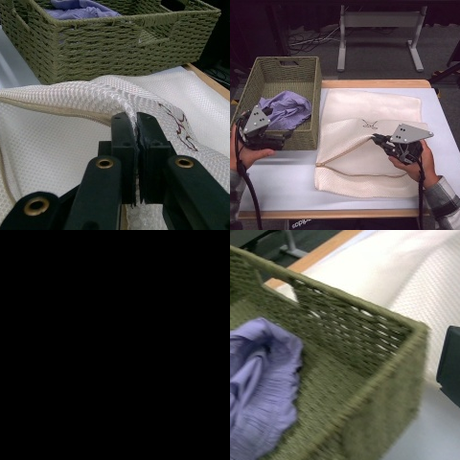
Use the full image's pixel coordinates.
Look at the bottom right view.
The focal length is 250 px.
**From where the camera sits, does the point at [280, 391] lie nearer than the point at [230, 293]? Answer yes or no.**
Yes.

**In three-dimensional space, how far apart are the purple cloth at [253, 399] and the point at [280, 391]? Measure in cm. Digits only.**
3.1

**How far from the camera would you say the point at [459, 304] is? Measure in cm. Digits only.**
23.9

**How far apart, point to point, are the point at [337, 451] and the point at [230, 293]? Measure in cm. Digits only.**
38.2

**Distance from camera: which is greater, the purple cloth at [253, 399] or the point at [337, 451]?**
purple cloth at [253, 399]

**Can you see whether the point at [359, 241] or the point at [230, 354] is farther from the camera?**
point at [359, 241]

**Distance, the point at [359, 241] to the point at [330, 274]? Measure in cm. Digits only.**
11.0

